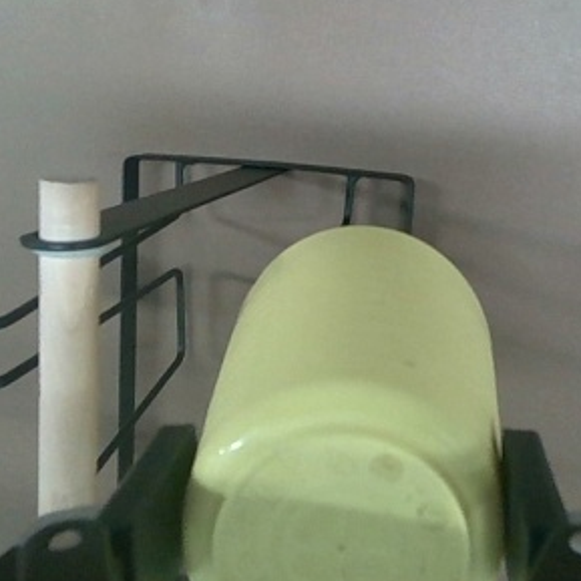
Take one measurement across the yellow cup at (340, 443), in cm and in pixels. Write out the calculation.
Actual size: about 5.4 cm
Edge pixels: (198, 443), (499, 443)
Apparent size = 499 - 198 = 301 px
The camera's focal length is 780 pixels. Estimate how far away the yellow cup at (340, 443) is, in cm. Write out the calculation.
Depth = focal length * actual size / apparent size = 780 * 5.4 / 301 = 14.0 cm
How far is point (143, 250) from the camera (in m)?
0.365
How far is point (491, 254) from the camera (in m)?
0.346
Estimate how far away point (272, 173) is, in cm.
34.0
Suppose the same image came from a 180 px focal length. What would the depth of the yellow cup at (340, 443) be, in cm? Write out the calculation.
Depth = focal length * actual size / apparent size = 180 * 5.4 / 301 = 3.2 cm
